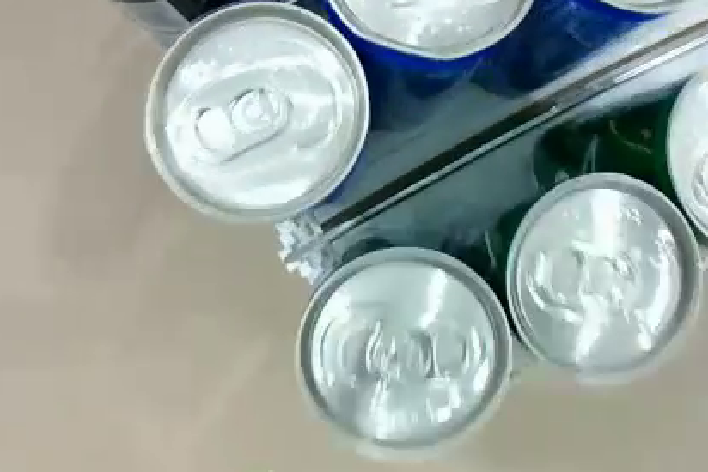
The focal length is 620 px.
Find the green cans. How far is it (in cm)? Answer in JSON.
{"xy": [406, 347], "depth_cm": 14.8}
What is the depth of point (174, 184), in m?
0.134
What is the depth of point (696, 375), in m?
0.307
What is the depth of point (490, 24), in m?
0.131
